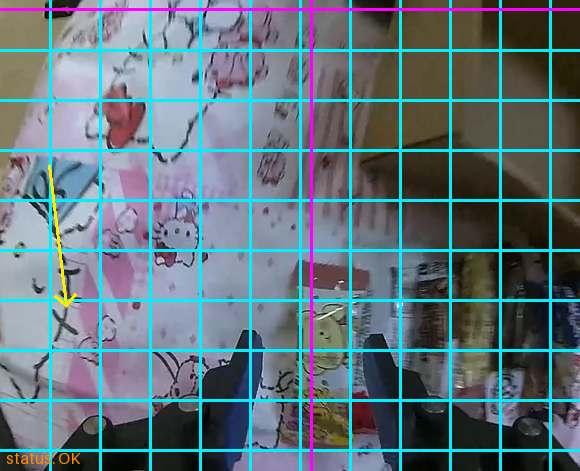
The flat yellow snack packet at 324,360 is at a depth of 0.149 m.
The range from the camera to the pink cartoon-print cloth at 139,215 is 0.154 m.
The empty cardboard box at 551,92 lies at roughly 0.219 m from the camera.
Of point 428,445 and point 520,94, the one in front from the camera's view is point 428,445.
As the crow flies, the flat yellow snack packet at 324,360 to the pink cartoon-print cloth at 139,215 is 0.115 m.
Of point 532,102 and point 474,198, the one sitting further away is point 532,102.
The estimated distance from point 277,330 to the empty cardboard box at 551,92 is 0.322 m.
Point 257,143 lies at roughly 0.173 m from the camera.
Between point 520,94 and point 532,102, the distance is 0.016 m.
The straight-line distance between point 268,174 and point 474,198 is 0.119 m.
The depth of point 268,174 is 0.174 m.
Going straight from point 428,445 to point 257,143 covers 0.158 m.
